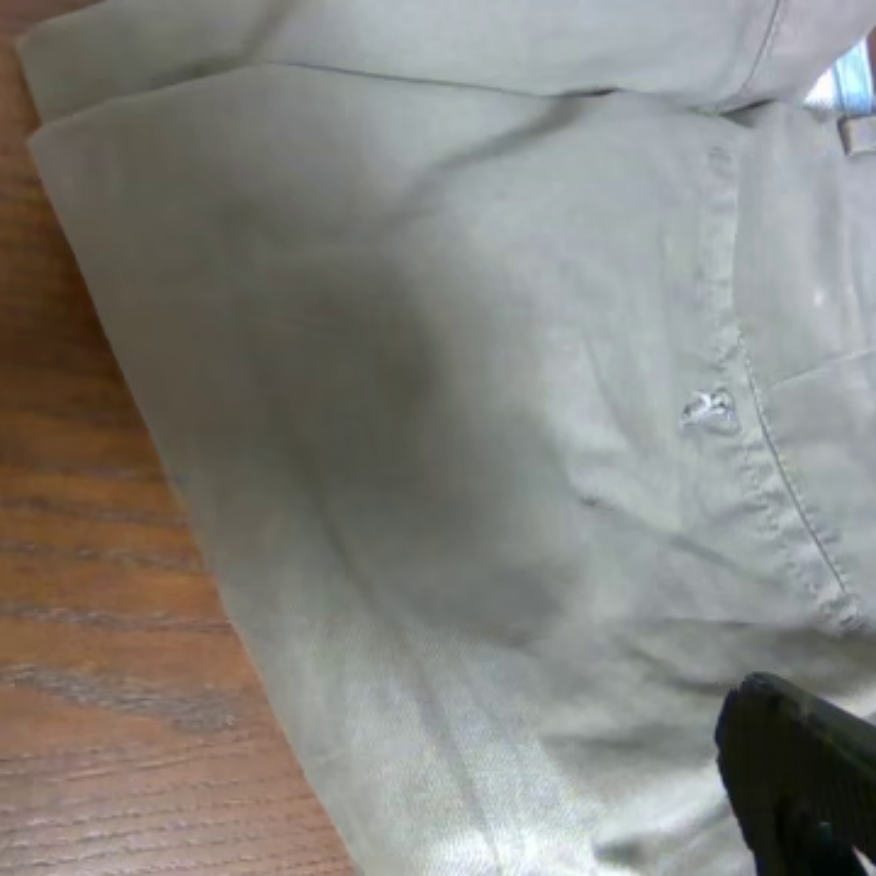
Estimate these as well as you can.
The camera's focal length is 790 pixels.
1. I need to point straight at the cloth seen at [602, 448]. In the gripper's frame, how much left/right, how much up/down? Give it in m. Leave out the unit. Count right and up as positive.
[0.080, -0.042]
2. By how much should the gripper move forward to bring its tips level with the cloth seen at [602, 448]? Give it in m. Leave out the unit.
0.155
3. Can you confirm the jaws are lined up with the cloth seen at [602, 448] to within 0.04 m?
No
